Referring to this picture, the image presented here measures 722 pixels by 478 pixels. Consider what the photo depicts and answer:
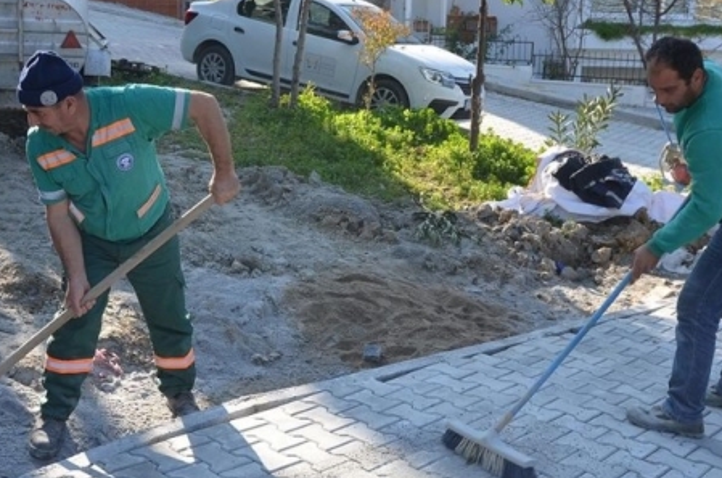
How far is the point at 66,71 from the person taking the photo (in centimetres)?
394

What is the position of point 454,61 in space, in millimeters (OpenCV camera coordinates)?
(1271, -2423, 14303)

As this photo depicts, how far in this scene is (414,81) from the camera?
43.8ft

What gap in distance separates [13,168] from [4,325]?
3.64 meters

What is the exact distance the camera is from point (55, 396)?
14.5 feet

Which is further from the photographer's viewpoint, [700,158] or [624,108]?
[624,108]

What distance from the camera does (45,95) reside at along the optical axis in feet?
12.6

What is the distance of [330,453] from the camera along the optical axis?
14.6 ft

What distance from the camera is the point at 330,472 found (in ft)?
14.0

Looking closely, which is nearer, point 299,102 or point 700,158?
point 700,158

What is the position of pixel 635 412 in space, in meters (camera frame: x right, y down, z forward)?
(1.31, 0.83, 5.05)

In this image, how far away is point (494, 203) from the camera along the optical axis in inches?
359

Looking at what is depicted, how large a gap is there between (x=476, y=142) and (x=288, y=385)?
6078mm

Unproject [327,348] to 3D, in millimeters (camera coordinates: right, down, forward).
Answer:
(-196, 628, 5976)

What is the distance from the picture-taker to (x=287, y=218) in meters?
8.32

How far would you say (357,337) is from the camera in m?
6.16

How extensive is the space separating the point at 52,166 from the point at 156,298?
0.75 meters

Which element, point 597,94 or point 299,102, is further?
point 597,94

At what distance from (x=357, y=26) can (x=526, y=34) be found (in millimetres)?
13201

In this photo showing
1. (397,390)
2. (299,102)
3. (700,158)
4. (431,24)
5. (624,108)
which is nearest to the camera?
(700,158)

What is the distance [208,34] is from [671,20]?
1359 centimetres

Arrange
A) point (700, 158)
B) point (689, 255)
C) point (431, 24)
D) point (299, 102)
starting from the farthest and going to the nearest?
point (431, 24) → point (299, 102) → point (689, 255) → point (700, 158)

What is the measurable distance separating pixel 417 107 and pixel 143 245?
30.5 ft
